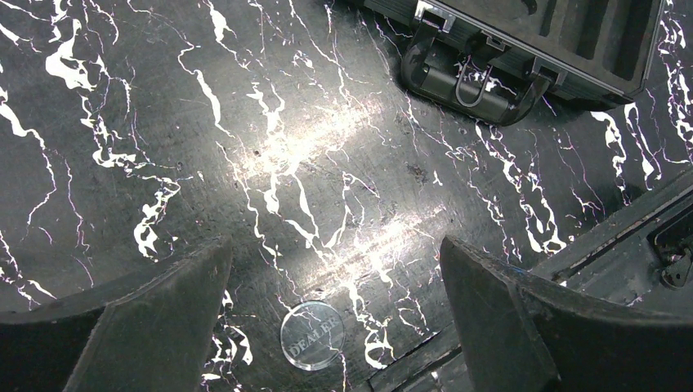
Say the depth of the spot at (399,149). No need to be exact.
34 centimetres
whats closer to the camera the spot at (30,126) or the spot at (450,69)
The spot at (30,126)
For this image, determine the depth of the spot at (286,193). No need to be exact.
31 centimetres
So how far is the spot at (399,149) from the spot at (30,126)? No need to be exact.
31 centimetres
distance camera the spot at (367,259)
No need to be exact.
33 centimetres
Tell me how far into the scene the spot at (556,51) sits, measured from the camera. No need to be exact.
32 centimetres
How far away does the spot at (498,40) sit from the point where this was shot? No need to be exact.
31 centimetres
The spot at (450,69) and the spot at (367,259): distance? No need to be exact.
21 centimetres
